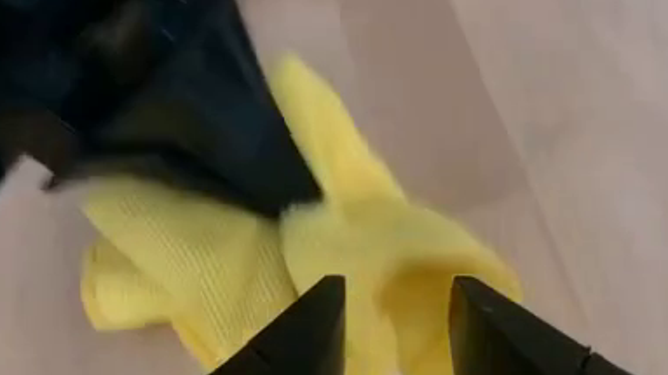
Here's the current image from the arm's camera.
Find the depth of point (447, 40). A rough figure will do.
Answer: The depth is 248 mm.
In terms of distance from the camera, by what margin does point (295, 140) exceed point (477, 372)? A rough figure will do.
Answer: Something like 102 mm.
Determine whether point (0, 217) is located at a distance greater than 500 mm from the camera. Answer yes or no.
Answer: no
depth of point (543, 13)
A rough figure will do.
Answer: Around 242 mm.
For this image, determine the depth of point (14, 307). A rough figure will do.
Answer: Estimated at 247 mm.
How far is point (527, 224) from me, looking through this camera? A rough figure will do.
Answer: The camera is 208 mm from point (527, 224).
